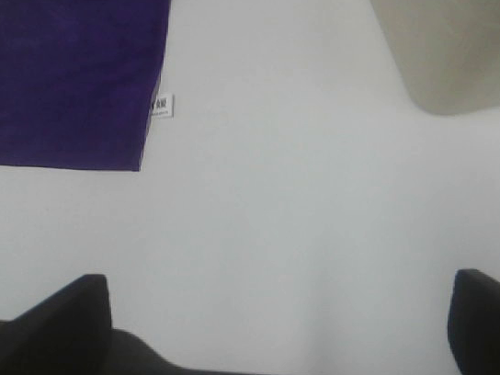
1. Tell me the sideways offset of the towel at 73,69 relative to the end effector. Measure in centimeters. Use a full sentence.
Centering the tool tip on the towel at 73,69 calls for a sideways translation of 17.6 centimeters left.
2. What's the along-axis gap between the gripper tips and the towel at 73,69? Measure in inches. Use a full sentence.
Moving straight along its axis, the tool tip reaches the level of the towel at 73,69 after 12.8 inches.
